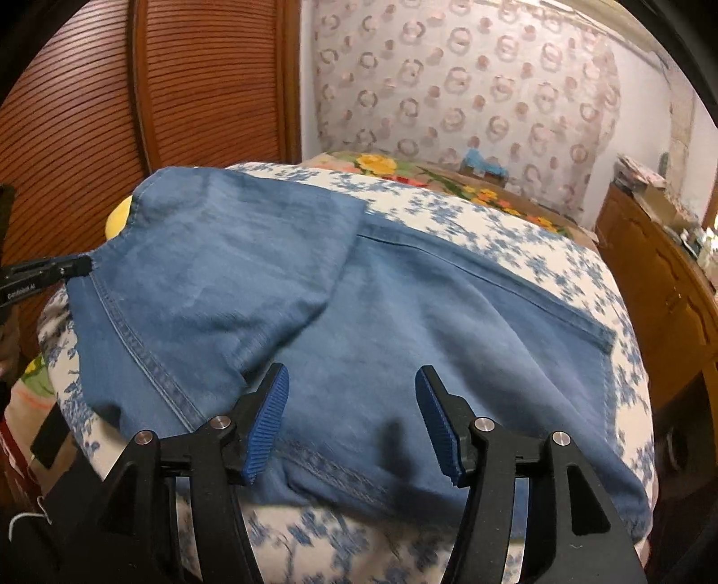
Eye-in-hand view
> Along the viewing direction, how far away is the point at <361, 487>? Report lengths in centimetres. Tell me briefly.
The point at <361, 487> is at a depth of 10.5 cm.
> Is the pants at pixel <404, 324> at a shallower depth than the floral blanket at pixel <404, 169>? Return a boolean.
True
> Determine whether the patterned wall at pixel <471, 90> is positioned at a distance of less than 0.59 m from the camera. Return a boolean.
False
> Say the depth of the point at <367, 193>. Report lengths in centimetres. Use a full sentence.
The point at <367, 193> lies at roughly 35.1 cm from the camera.
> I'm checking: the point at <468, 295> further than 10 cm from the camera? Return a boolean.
True
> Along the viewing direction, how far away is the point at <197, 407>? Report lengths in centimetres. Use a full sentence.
The distance between the lens and the point at <197, 407> is 11.9 cm.
